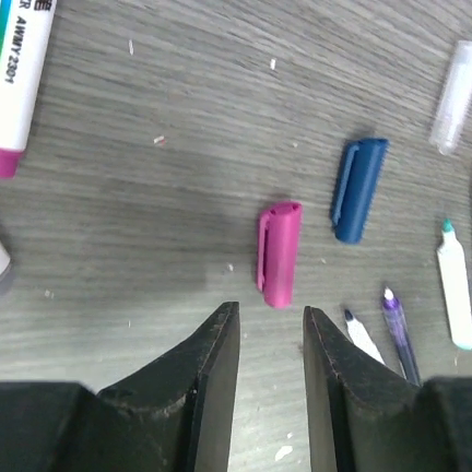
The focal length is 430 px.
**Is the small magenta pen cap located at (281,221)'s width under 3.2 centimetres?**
Yes.

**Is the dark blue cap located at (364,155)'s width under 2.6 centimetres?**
Yes.

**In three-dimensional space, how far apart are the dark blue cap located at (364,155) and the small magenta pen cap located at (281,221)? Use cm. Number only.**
4.0

